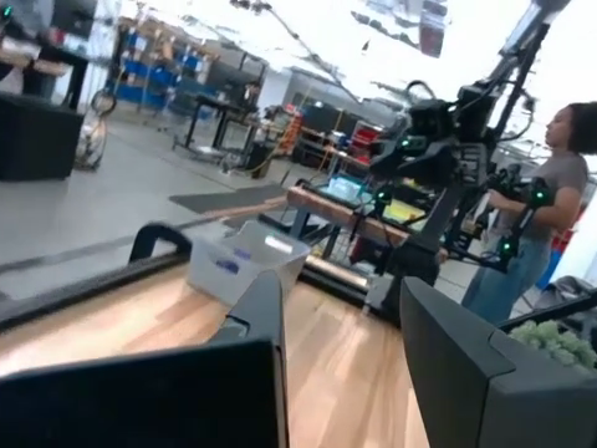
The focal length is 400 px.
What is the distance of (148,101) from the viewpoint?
5.082 m

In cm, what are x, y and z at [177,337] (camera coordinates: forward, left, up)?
(49.1, 14.2, -13.5)

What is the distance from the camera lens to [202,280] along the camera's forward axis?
2.032ft

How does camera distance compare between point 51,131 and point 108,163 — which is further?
point 108,163

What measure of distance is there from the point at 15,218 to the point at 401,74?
384.7cm

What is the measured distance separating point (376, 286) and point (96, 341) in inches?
20.41

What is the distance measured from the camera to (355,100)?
465.1 cm

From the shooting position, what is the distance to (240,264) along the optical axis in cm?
58.8

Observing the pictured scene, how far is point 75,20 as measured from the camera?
3.630 m

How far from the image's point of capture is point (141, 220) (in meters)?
3.177

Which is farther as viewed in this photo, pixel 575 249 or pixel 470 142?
pixel 575 249

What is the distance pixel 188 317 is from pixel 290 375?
0.154m

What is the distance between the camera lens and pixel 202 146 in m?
5.247

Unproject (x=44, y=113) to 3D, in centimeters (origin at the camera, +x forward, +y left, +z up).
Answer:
(307.5, 181.1, 78.9)

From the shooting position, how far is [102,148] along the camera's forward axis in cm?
397.1

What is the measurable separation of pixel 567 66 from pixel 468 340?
4.755m

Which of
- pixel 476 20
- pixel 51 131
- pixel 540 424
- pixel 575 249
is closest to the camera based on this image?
pixel 540 424

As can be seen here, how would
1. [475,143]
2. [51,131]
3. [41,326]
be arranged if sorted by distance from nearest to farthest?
[41,326] < [475,143] < [51,131]

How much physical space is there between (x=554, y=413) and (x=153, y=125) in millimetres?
5629

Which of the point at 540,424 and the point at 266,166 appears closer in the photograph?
the point at 540,424

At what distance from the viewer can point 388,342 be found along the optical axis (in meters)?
0.661

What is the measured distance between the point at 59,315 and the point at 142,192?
3.526 meters

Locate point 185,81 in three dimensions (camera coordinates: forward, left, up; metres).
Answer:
(5.063, 1.350, 1.731)
